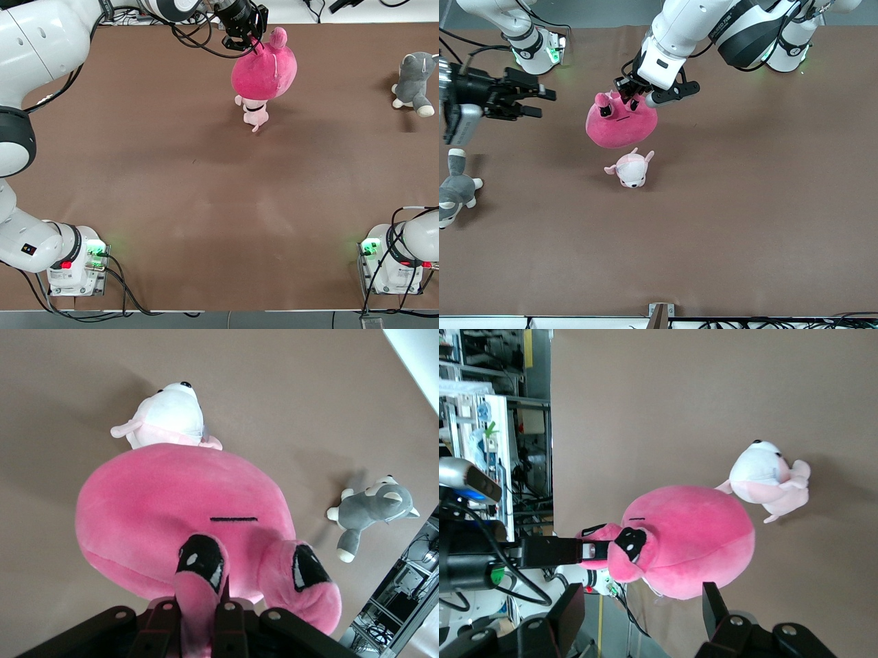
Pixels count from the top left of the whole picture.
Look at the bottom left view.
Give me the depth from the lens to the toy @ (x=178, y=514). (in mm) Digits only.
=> 183
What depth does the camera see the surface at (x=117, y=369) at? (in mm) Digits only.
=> 452
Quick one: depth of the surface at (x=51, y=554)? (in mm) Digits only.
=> 520
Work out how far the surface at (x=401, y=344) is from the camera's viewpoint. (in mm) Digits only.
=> 668
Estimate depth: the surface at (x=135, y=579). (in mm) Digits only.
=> 179
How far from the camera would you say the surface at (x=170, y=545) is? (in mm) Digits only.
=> 174
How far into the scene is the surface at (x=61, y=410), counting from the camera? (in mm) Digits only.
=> 442
